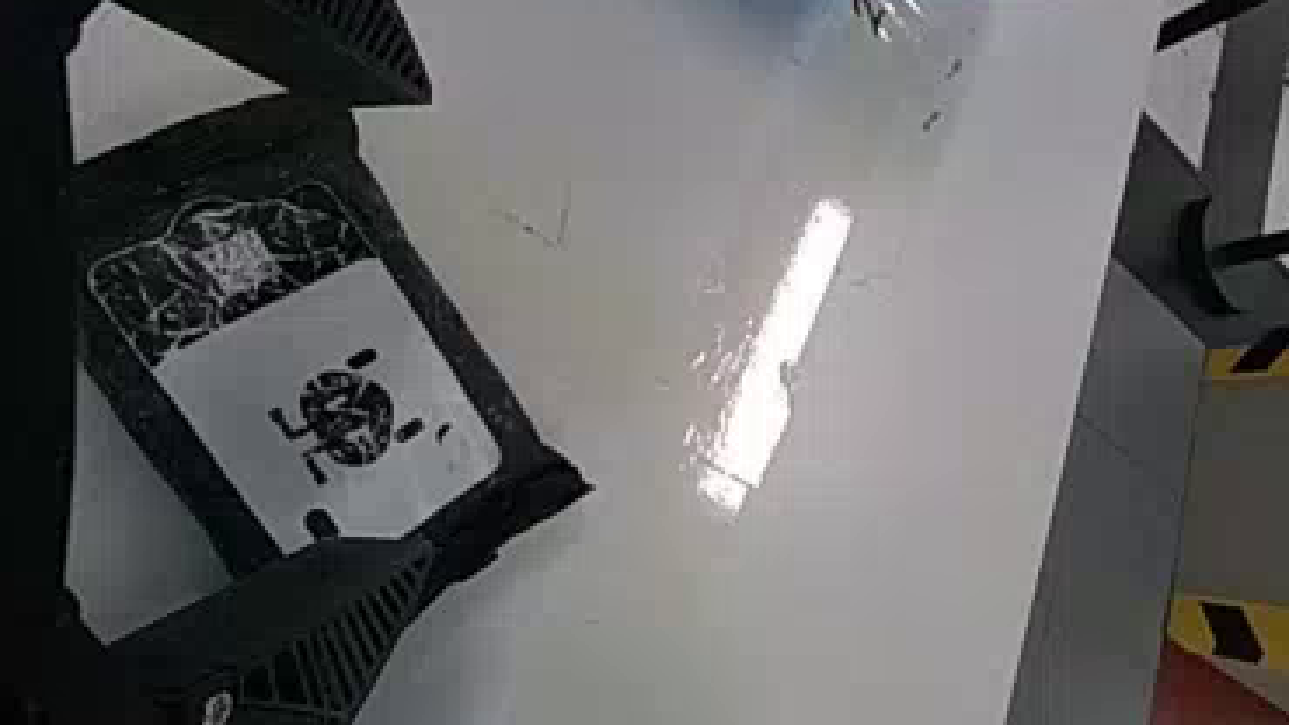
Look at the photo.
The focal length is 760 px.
Guess the length of the black packet. Tell me briefly. I'd put the black packet at 0.134 m.
Quick one: depth of the black packet? Tell me briefly. Roughly 0.184 m from the viewpoint.
